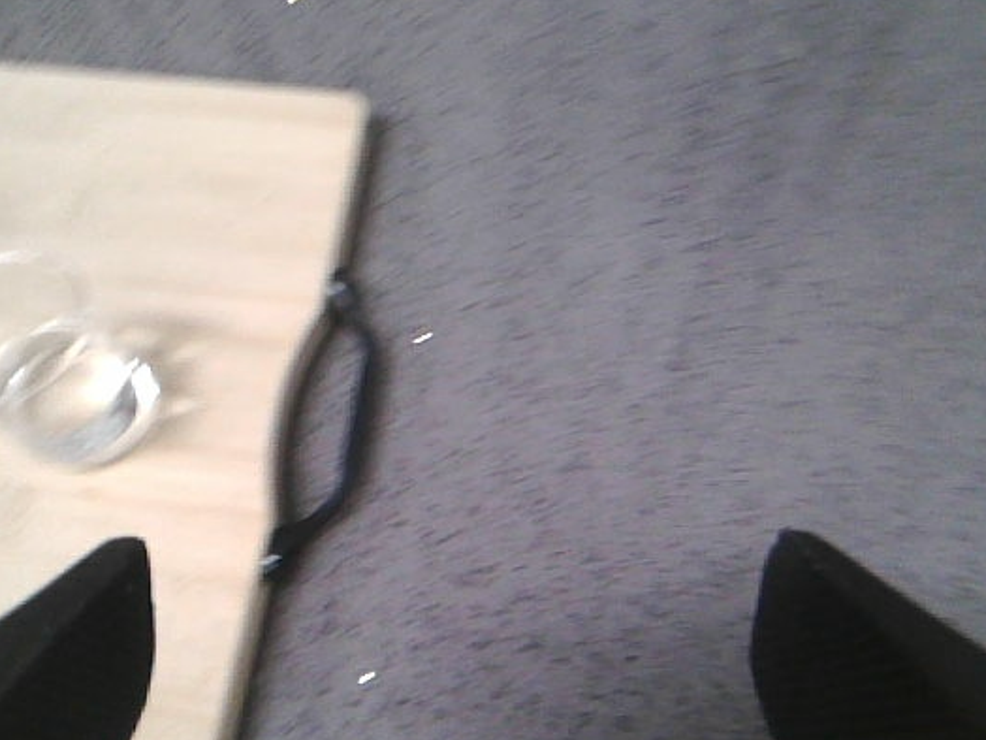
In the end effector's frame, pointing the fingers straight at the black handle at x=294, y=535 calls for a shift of 0.05 m left and 0.08 m down.
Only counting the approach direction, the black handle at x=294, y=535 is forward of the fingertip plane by 0.15 m.
